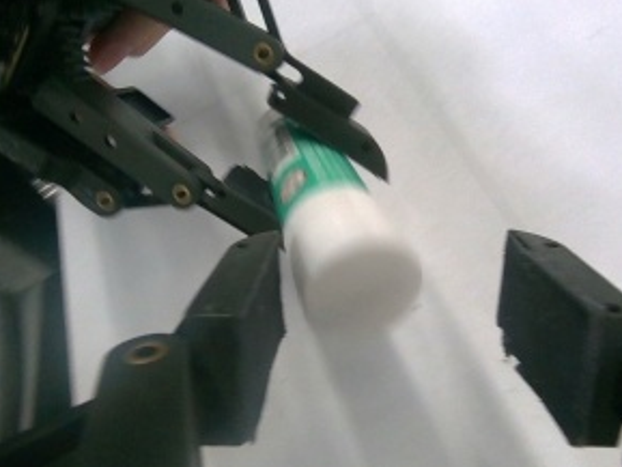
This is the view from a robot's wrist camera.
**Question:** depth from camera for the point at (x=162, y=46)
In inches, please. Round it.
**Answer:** roughly 12 in

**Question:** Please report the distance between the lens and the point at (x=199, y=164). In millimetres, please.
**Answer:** roughly 140 mm

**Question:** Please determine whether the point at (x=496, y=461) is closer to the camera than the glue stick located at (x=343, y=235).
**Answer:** no

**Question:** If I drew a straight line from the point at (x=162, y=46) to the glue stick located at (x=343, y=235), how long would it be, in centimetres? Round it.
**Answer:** roughly 25 cm

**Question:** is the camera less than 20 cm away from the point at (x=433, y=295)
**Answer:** yes

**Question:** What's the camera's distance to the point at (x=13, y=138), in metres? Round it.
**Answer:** roughly 0.13 m

